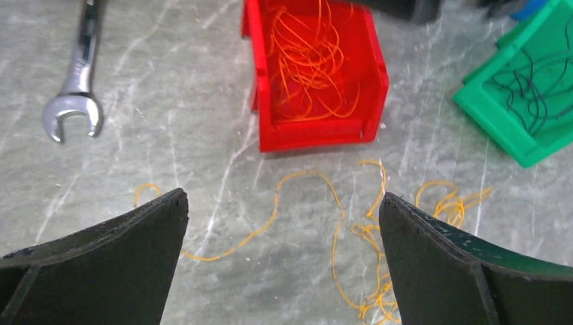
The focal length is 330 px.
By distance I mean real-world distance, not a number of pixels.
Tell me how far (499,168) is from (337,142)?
225 mm

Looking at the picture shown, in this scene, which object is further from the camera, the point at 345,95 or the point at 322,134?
the point at 345,95

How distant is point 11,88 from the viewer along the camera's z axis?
1.006 ft

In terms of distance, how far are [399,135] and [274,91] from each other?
0.15 meters

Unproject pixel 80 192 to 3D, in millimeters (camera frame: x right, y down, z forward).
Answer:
(-186, 27, 298)

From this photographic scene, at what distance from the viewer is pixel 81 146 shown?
30.7 centimetres

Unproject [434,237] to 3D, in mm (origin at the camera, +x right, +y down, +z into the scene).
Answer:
(42, 21, 91)

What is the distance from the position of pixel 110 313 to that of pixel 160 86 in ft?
0.93

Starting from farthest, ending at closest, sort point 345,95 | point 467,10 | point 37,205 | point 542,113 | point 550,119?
1. point 467,10
2. point 542,113
3. point 550,119
4. point 345,95
5. point 37,205

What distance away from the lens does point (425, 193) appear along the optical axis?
14.29 inches

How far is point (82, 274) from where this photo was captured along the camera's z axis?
0.08 meters

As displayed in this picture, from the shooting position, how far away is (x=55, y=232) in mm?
287

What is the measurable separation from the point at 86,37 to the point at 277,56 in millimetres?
193

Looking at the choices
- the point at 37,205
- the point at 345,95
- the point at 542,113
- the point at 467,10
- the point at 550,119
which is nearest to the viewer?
the point at 37,205

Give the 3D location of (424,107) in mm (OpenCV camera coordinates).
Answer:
(169, -68, 389)

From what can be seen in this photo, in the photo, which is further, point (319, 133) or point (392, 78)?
point (392, 78)

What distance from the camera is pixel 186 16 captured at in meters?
0.36

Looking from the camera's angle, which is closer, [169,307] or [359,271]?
[169,307]

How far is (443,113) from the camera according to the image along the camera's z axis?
392 mm

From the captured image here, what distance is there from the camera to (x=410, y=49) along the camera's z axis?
405mm

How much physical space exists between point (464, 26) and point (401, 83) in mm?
144

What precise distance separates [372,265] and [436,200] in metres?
0.11

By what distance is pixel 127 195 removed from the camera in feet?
1.00
